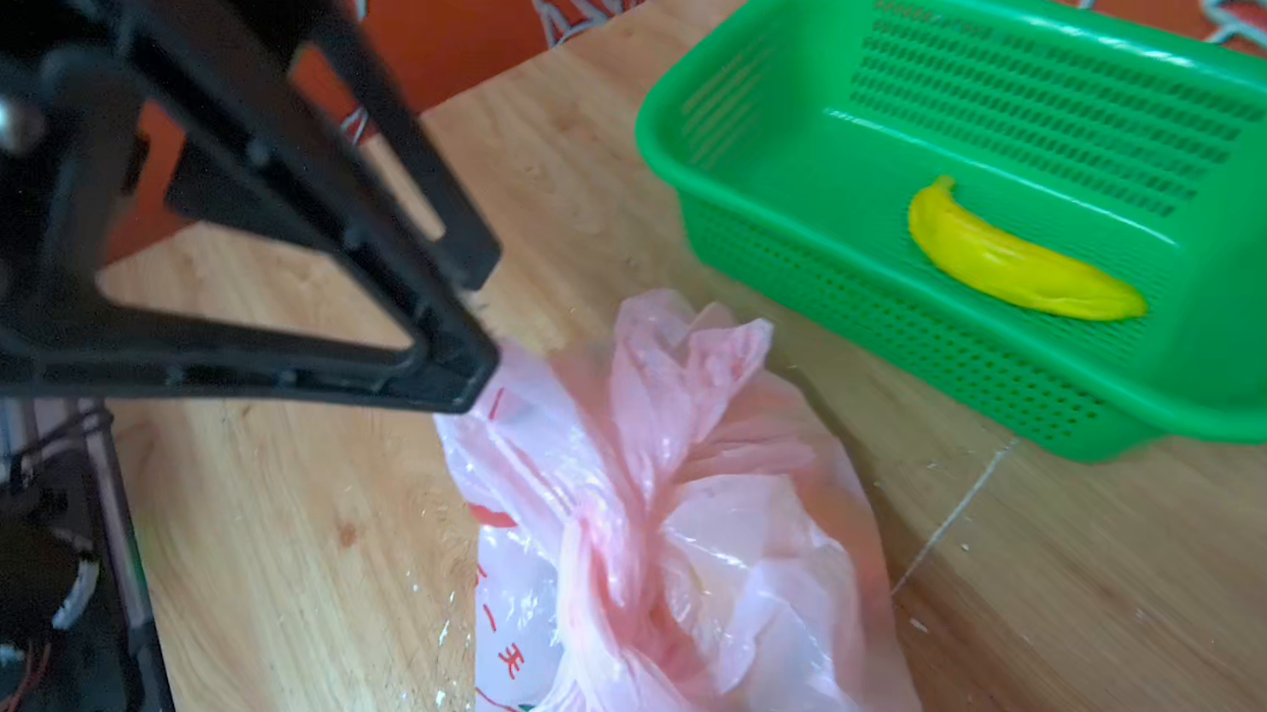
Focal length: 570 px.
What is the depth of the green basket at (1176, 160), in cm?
36.1
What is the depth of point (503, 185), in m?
0.50
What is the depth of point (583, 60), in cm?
57.5
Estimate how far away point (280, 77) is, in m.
0.08
